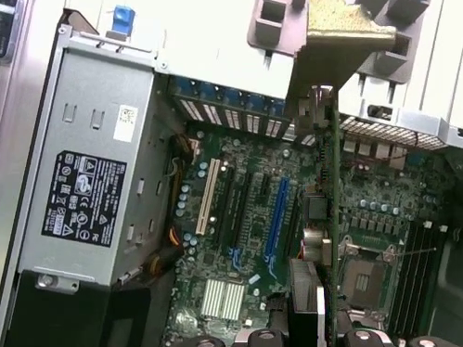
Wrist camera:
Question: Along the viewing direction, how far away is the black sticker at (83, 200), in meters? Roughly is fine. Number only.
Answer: 0.27

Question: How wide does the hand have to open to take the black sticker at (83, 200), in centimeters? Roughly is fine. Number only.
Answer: 5

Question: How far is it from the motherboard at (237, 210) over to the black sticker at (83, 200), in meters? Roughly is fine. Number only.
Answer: 0.18

